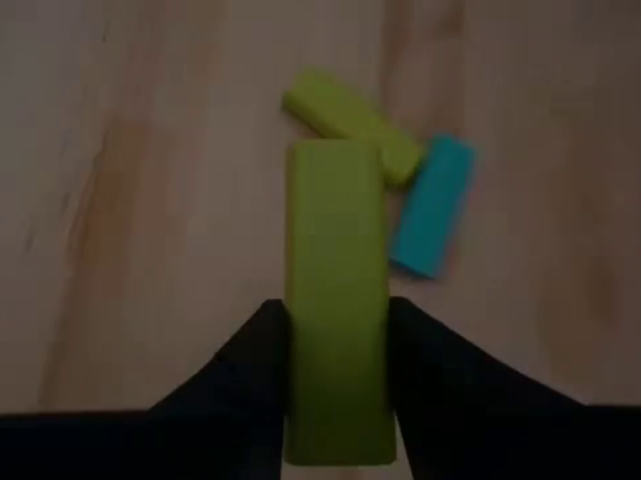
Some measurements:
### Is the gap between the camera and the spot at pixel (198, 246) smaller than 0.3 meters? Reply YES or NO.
YES.

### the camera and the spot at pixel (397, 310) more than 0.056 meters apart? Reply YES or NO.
YES.

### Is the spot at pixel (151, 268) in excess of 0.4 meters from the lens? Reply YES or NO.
NO.

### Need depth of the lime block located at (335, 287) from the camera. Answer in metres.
Roughly 0.094 meters.

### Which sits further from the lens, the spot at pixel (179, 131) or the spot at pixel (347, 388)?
The spot at pixel (179, 131).

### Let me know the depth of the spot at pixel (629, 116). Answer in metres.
Roughly 0.277 meters.

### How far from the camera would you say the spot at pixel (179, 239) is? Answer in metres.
Roughly 0.199 meters.

